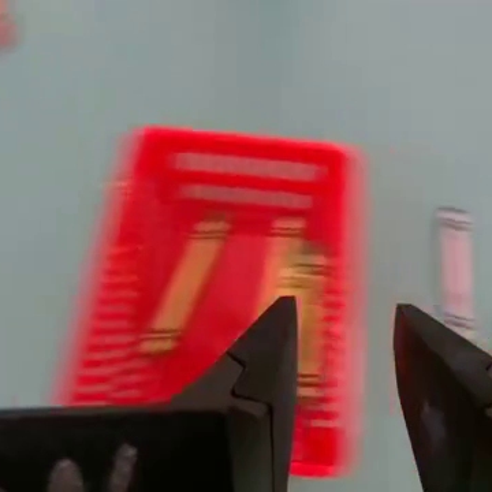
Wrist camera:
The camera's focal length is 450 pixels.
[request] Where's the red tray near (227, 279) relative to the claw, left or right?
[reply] Left.
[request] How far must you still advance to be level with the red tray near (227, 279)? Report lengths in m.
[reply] 0.14 metres.
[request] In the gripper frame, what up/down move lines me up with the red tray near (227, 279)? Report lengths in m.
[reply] Down: 0.05 metres.
